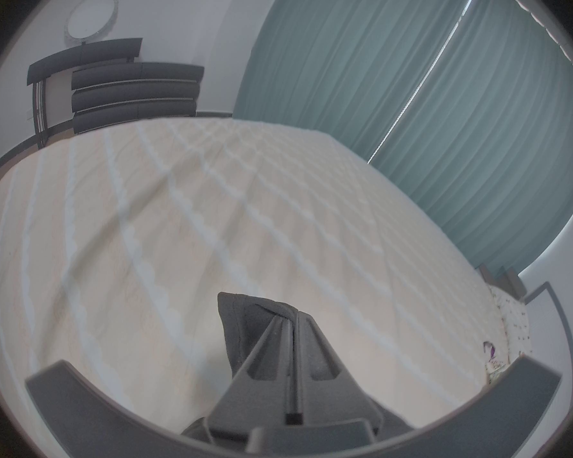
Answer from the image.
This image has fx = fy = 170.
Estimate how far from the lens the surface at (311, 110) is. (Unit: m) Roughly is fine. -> 1.25 m.
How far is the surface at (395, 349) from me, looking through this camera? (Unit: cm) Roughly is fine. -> 17 cm.
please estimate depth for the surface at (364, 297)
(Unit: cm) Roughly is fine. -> 21 cm.
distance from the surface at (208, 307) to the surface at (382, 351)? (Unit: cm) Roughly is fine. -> 21 cm.
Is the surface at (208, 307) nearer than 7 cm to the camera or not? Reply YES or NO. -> NO.
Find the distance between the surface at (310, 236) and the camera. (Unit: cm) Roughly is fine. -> 25 cm.
